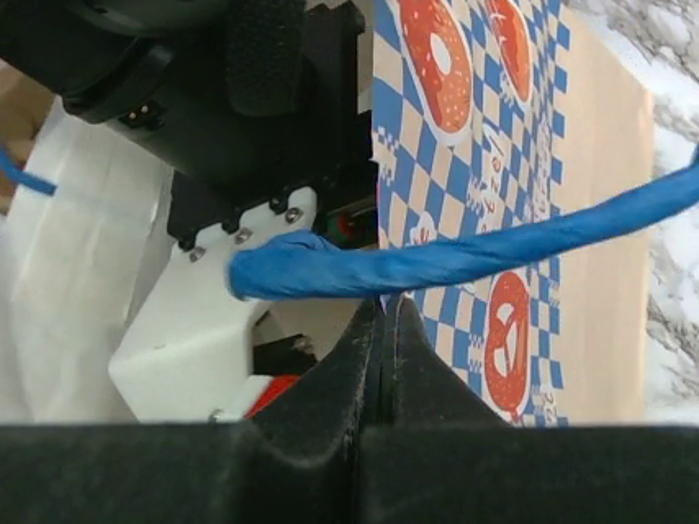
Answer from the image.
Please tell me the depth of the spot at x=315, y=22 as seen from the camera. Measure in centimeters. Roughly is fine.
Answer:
It's 23 cm away.
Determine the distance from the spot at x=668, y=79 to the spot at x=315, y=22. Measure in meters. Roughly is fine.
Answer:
Somewhere around 0.38 m.
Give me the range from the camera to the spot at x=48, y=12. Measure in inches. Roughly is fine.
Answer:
The camera is 6 in from the spot at x=48, y=12.
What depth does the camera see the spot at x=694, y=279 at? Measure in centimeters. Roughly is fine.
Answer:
About 45 cm.
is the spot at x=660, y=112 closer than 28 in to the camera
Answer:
yes
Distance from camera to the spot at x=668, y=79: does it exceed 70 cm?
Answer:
no
